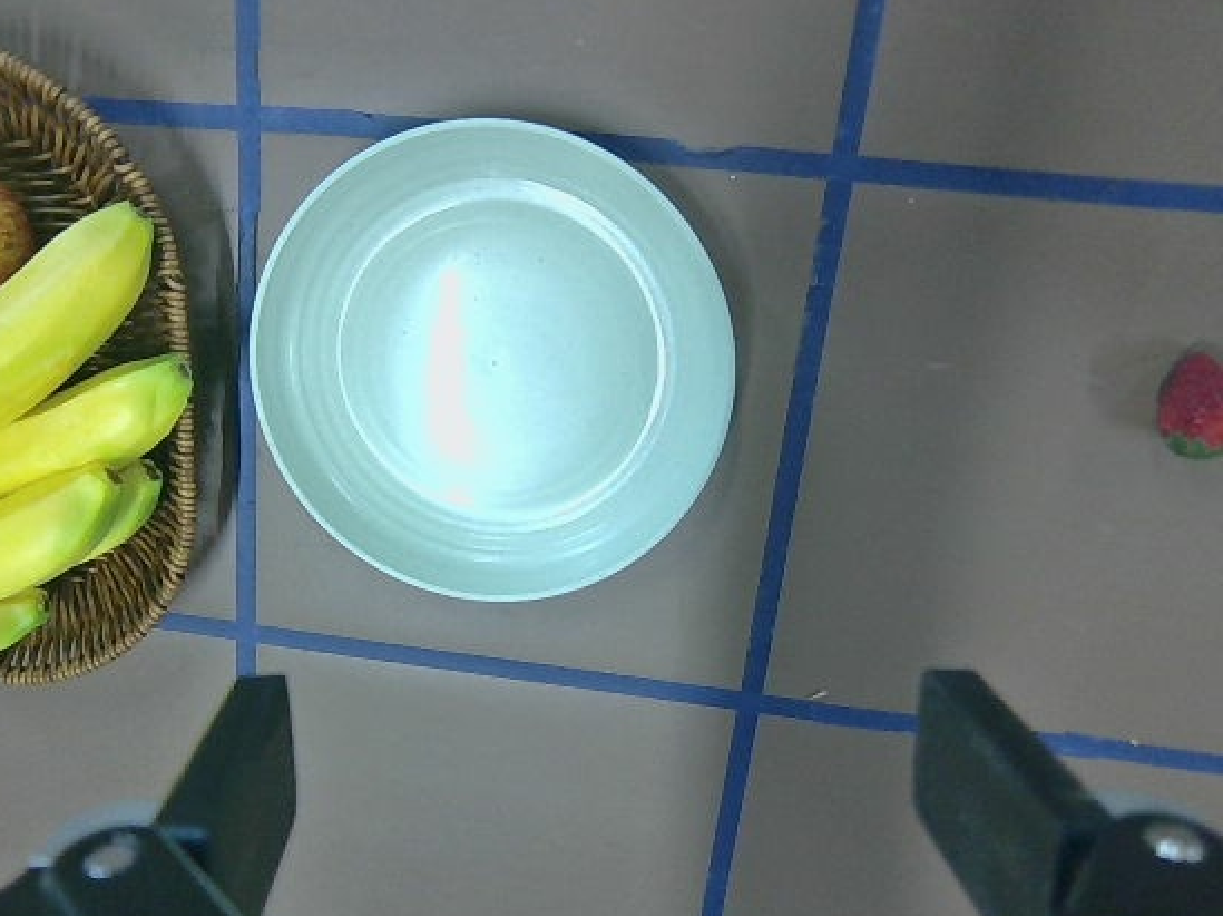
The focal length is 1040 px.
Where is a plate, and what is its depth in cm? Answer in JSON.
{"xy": [493, 337], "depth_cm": 43.1}
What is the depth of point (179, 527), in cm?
44.0
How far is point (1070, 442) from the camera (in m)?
0.421
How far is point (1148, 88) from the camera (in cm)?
38.1
